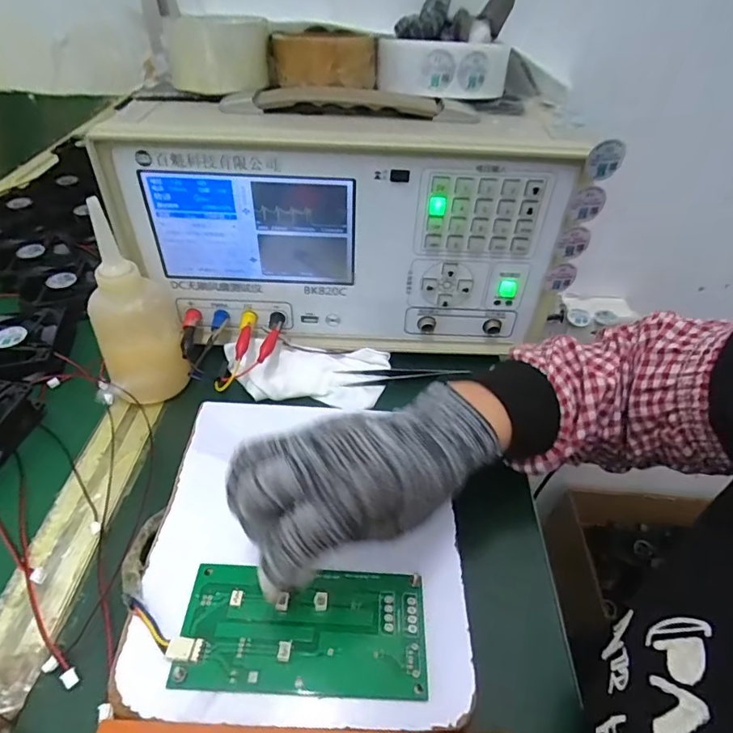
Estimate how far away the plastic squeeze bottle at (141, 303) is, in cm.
38.0
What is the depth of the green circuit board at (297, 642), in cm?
27.2
